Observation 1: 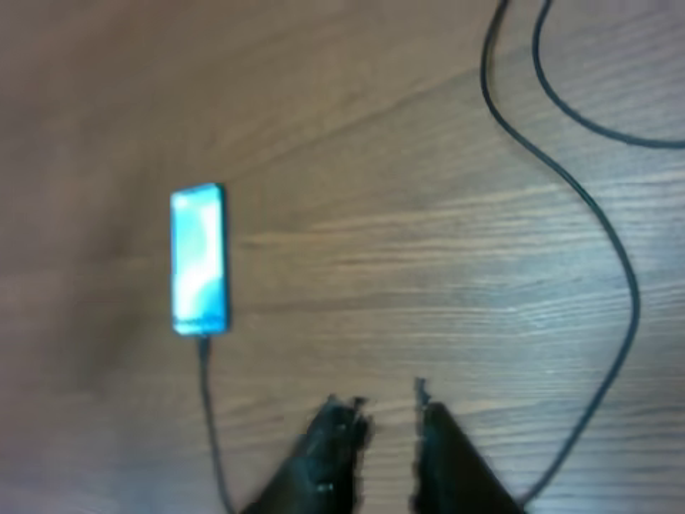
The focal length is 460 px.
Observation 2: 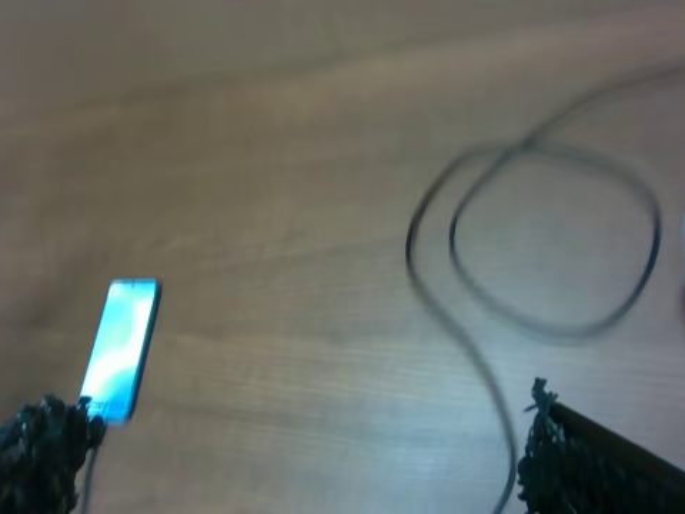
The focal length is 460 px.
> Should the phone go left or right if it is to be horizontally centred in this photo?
right
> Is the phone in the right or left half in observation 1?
left
